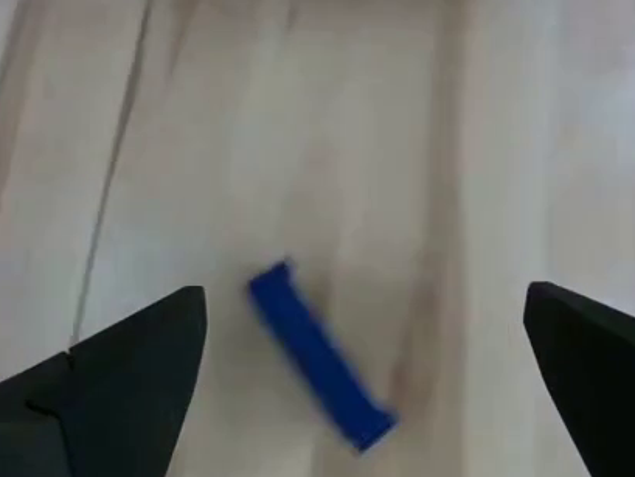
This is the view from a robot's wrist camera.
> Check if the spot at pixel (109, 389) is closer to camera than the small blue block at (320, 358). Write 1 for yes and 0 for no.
1
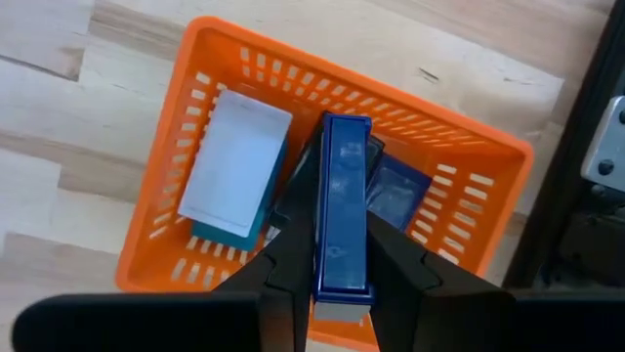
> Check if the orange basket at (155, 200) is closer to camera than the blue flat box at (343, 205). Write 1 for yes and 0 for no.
0
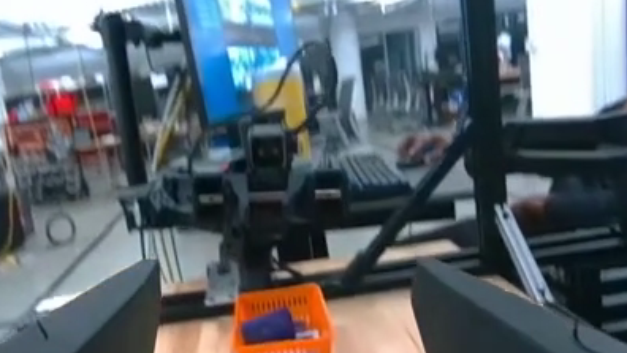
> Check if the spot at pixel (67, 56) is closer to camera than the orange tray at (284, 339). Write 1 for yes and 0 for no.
0
